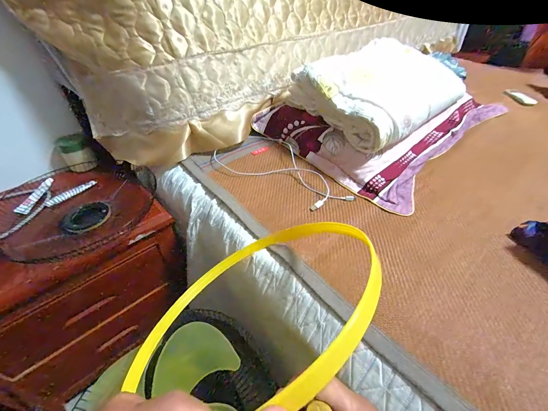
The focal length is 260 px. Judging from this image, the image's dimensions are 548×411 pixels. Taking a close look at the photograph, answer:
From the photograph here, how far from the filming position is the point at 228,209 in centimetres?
56.9

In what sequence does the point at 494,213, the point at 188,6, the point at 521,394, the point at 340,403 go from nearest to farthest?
1. the point at 340,403
2. the point at 521,394
3. the point at 494,213
4. the point at 188,6

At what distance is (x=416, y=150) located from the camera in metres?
0.662

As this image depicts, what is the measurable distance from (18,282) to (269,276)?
19.23 inches

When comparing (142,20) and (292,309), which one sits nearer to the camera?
(292,309)

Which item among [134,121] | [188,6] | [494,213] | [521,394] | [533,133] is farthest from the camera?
[533,133]

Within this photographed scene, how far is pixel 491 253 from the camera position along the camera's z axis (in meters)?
0.461

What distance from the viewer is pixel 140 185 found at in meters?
0.689

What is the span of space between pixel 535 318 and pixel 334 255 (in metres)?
0.288

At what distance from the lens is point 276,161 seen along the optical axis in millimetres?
695

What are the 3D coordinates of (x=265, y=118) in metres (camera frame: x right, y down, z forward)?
(-0.024, -0.259, 0.768)

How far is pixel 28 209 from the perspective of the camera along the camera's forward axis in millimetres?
650

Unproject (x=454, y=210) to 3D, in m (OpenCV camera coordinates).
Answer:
(0.383, 0.010, 0.548)

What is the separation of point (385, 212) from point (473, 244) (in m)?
0.160

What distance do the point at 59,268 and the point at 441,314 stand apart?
2.325 ft

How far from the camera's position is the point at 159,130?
2.105ft

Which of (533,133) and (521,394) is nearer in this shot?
(521,394)

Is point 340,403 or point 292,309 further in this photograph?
point 292,309

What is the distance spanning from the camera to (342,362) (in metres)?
0.191

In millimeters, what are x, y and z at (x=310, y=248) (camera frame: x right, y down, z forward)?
(68, 81, 485)

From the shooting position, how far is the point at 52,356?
24.37 inches

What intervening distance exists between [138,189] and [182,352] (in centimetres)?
45.2

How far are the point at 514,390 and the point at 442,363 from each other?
75 millimetres
